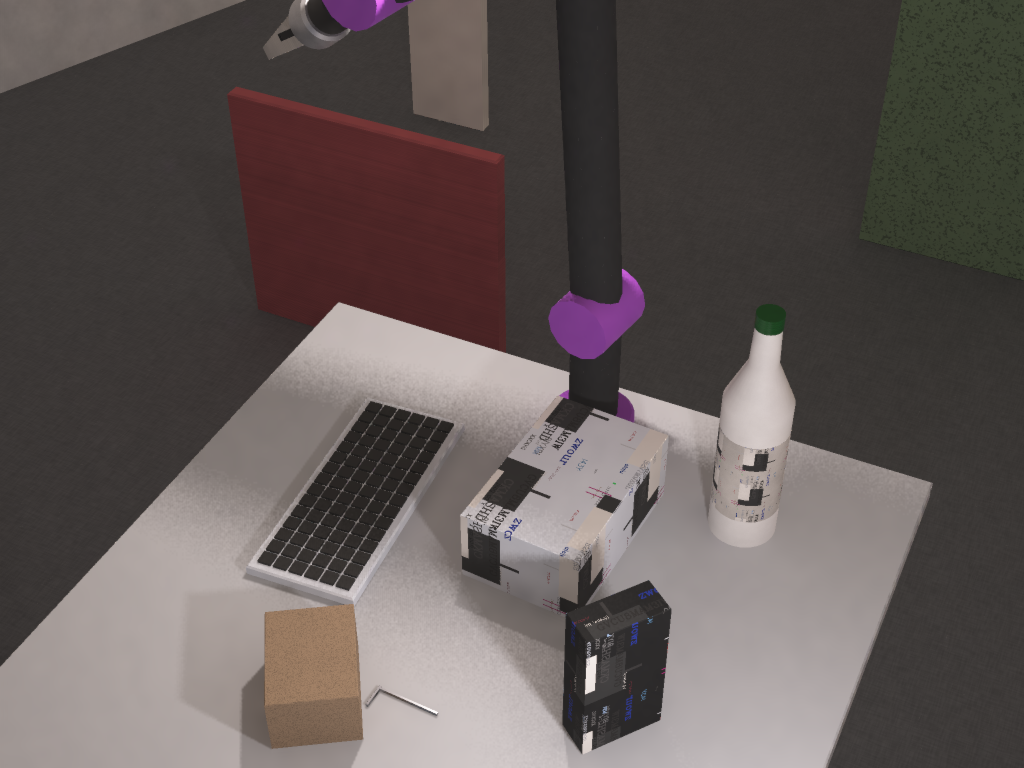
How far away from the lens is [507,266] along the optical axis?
3.56 metres

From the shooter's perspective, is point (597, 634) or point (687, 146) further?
point (687, 146)

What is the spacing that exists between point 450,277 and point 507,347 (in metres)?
0.29

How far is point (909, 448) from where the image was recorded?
10.077 feet

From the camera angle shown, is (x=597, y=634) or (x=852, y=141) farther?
(x=852, y=141)

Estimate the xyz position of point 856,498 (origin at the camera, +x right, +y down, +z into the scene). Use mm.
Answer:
(396, 132, 1711)

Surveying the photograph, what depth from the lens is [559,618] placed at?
157.8 cm

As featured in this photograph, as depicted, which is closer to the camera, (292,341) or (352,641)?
(352,641)

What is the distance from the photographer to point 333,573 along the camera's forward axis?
5.263 feet

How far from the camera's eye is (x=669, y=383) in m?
3.23

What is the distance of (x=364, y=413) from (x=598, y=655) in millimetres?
554

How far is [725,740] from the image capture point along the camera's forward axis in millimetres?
1460

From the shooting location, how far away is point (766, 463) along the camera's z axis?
1571mm

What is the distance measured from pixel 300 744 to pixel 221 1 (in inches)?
138.53

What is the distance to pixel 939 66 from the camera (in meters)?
3.27

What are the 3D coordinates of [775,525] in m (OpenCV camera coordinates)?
(0.295, 0.158, 1.665)

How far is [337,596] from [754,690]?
447 mm
